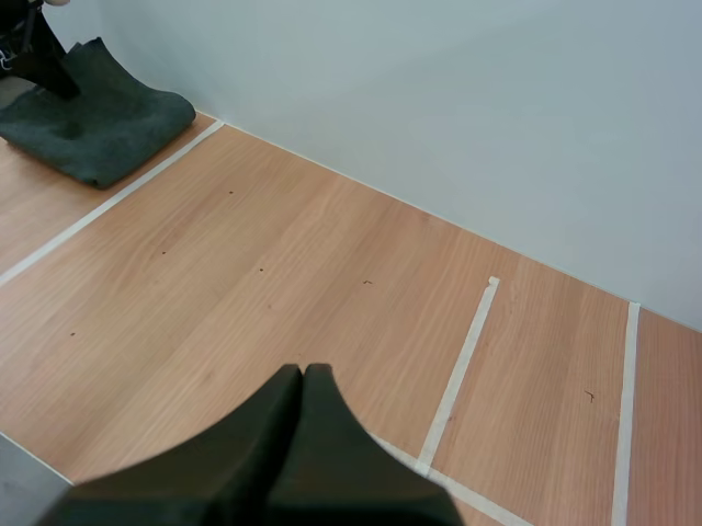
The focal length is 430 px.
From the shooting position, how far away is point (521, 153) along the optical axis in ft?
1.484

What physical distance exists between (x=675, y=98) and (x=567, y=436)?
1.027ft

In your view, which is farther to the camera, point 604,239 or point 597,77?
point 604,239

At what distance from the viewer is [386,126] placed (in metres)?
0.507

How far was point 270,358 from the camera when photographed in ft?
1.338

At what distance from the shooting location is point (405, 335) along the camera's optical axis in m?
0.442

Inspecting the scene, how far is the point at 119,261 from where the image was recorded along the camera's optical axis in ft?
1.495

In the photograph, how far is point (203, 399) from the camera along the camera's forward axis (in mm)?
376

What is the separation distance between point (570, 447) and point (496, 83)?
353 mm

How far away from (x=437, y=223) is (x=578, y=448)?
0.973 feet

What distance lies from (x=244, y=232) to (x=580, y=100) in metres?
0.376

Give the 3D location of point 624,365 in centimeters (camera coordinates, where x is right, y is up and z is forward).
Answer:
(28.9, -10.6, 45.3)

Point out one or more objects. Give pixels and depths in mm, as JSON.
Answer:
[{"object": "towel", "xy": [100, 125], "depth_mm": 551}]

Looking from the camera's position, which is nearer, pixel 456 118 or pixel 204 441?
pixel 204 441

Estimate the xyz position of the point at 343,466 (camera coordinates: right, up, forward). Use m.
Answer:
(-0.002, -0.030, 0.063)

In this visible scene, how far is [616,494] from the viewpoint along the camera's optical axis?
36.8 centimetres

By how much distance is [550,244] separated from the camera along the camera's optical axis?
51.1 cm

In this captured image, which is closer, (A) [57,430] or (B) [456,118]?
(A) [57,430]
